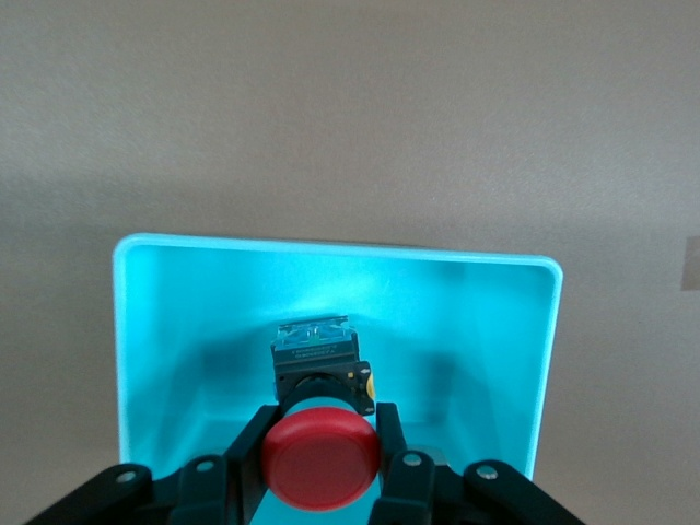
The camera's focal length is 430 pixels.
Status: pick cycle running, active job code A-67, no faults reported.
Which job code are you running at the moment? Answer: A-67
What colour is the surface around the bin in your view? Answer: Greyish beige
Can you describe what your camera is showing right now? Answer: I see my black gripper holding a push button with a round cap and a dark switch block over an open plastic bin on a plain surface.
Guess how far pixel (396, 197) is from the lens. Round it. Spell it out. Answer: twenty centimetres
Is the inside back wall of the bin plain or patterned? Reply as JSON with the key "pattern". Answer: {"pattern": "plain"}
